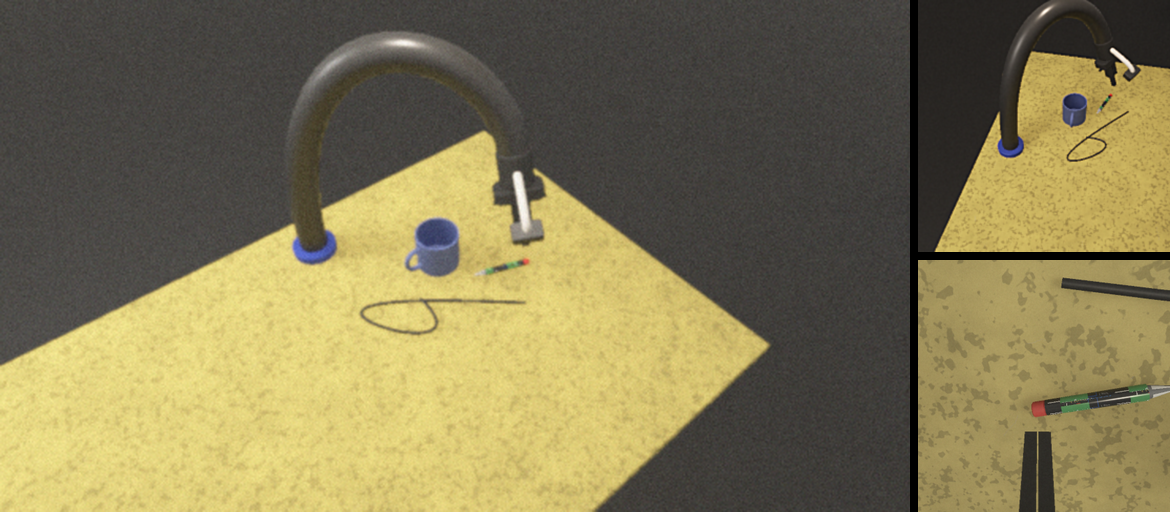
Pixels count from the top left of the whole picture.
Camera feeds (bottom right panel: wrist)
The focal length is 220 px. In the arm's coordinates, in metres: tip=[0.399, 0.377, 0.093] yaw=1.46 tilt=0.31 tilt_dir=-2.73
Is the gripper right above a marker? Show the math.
Marker: pixel (1100, 399)
Where the gripper would land: (1051, 390)
Error right in the picture ≈ 0.040 m
Error up in the picture ≈ -0.001 m
Picture right, in the arm's axes = (cos(yaw), sin(yaw)) = (cos(1.46), sin(1.46)) = (0.111, 0.994)
Picture up, in the arm's axes = (-sin(yaw), cos(yaw)) = (-0.994, 0.111)
Move = error right × picture right + error up × picture up = 0.040 × (0.111, 0.994) + (-0.001) × (-0.994, 0.111) = (0.005, 0.040) m
Target = tip + move = (0.399, 0.377) + (0.005, 0.040) = (0.404, 0.417) m
Length of the move = √(0.005² + 0.040²) = 0.040 m
Lined up (within 0.02 m)? 0.040 ≥ 0.02, so no
